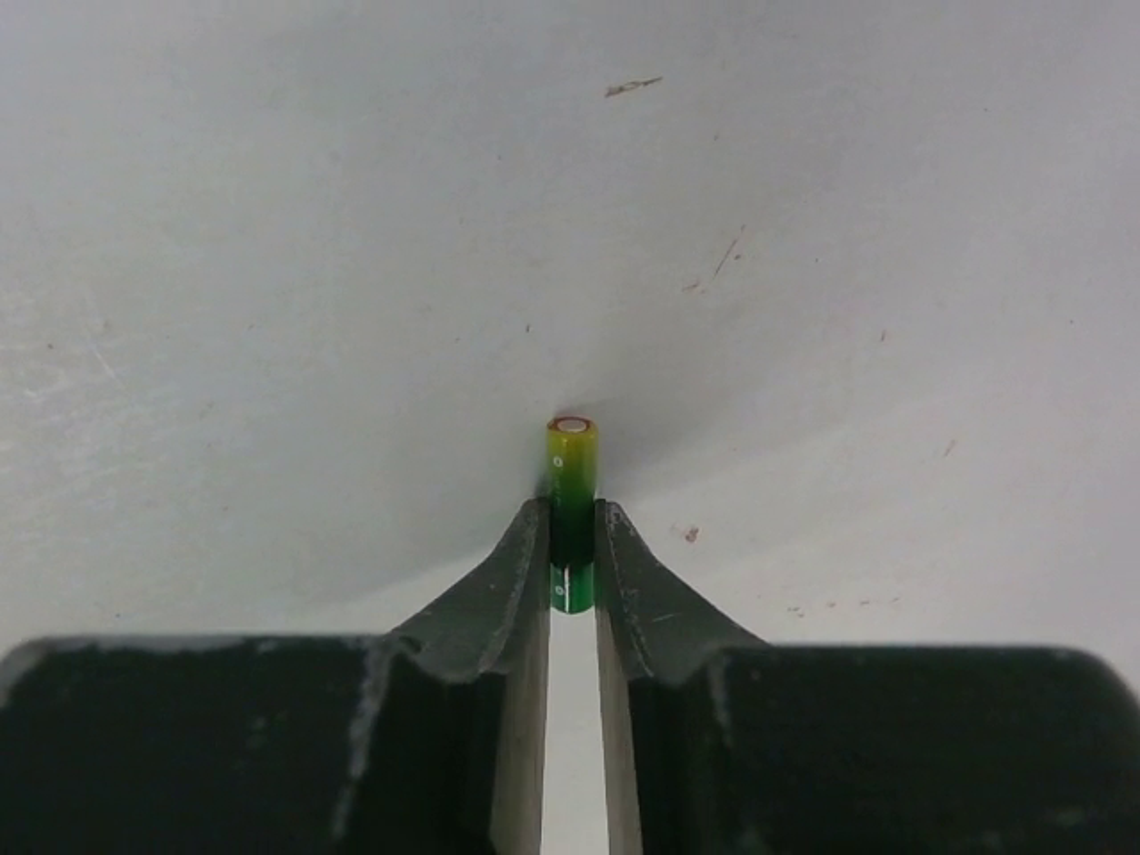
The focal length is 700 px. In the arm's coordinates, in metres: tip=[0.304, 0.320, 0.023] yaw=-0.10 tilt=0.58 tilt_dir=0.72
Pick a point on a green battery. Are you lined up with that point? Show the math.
Green battery: pixel (572, 435)
Where the gripper would land: (572, 510)
Gap right in the picture: about 0.000 m
Gap up in the picture: about 0.019 m
Picture right, in the arm's axes = (cos(yaw), sin(yaw)) = (cos(-0.10), sin(-0.10)) = (0.995, -0.100)
Picture up, in the arm's axes = (-sin(yaw), cos(yaw)) = (0.100, 0.995)
Move = gap right * picture right + gap up * picture up = 0.000 * (0.995, -0.100) + 0.019 * (0.100, 0.995) = (0.002, 0.019) m
New position = tip + move = (0.304, 0.320) + (0.002, 0.019) = (0.306, 0.339) m
Distance to move = sqrt(0.002^2 + 0.019^2) = 0.019 m
Lined up (within 0.02 m)? 0.019 < 0.02, so yes
